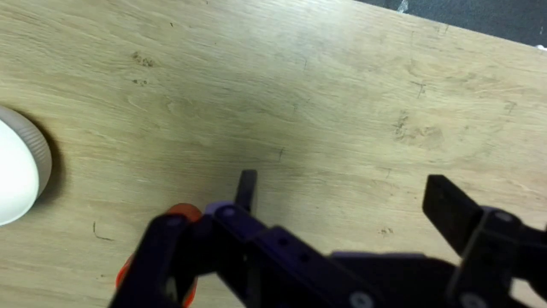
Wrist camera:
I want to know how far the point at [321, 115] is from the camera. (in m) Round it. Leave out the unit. 0.41
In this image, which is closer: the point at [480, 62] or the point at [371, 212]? point at [480, 62]
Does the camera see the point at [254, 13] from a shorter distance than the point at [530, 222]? Yes
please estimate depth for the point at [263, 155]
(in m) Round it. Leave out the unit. 0.42
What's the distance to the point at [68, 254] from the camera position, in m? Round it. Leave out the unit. 0.47
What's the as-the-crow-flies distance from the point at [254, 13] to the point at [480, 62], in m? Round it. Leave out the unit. 0.28
